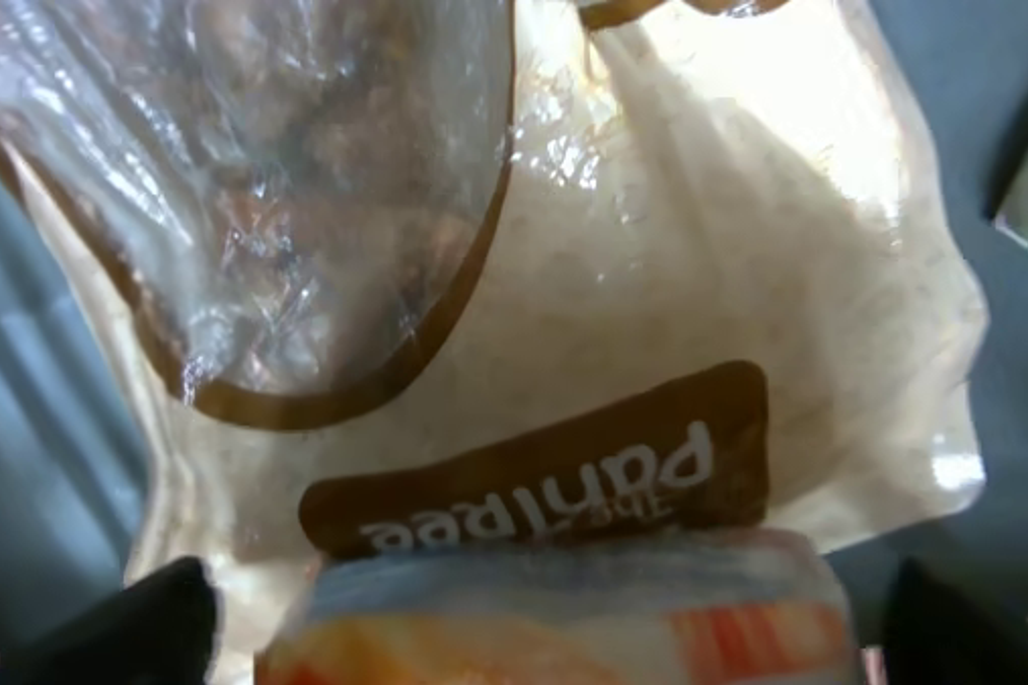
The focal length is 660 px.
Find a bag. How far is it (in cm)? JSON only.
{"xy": [516, 266], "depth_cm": 8.7}
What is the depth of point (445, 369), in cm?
9.3
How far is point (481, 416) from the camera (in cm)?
9.5
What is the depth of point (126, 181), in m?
0.10
